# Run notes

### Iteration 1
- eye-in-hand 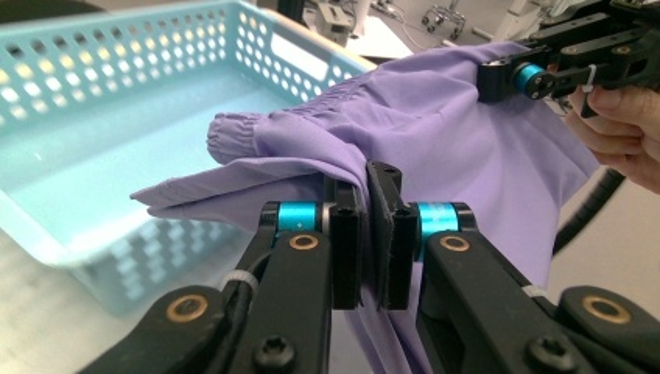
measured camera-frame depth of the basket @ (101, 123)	31.3cm

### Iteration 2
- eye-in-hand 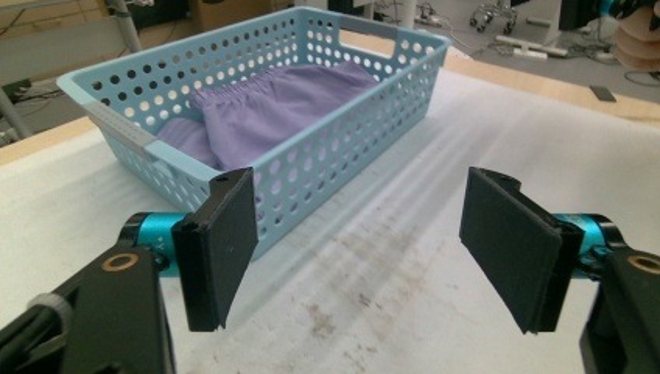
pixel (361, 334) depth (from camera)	19.7cm
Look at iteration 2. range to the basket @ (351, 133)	25.7cm
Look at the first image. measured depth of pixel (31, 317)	19.6cm
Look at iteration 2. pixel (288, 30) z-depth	42.7cm
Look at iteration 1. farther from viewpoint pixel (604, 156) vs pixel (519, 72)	Pixel (604, 156)
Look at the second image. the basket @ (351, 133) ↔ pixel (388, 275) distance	10.7cm
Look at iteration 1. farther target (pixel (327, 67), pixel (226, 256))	Pixel (327, 67)
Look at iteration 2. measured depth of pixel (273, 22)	40.4cm
